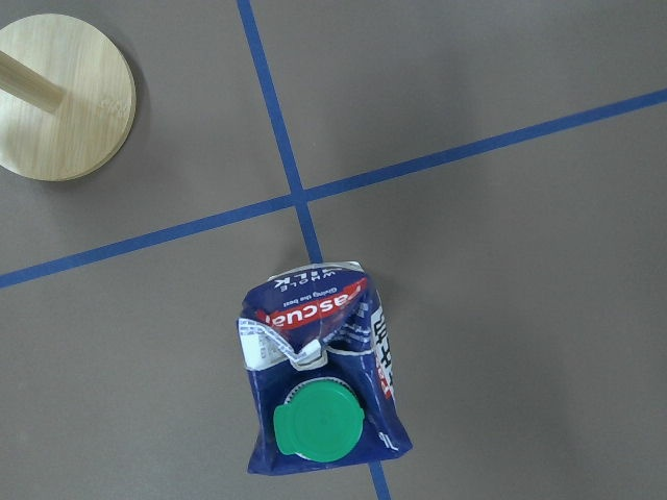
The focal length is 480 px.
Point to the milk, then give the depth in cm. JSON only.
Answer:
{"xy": [323, 384], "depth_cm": 19.3}

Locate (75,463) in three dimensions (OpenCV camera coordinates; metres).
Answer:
(-0.206, 0.168, 0.386)

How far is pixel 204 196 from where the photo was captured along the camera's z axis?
0.38 m

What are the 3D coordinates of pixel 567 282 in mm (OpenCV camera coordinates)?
(186, 24, 387)

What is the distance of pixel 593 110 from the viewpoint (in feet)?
1.27

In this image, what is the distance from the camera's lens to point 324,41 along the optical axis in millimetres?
384

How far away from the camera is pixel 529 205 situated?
386 mm

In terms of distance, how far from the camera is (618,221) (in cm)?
38.7

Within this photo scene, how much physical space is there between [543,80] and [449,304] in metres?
0.19

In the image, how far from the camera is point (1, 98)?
0.37 meters

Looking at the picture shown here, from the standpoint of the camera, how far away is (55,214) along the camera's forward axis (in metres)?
0.38

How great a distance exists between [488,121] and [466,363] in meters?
0.19

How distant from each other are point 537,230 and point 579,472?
0.20 m

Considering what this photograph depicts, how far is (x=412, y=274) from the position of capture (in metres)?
0.39

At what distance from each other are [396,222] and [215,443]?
228mm
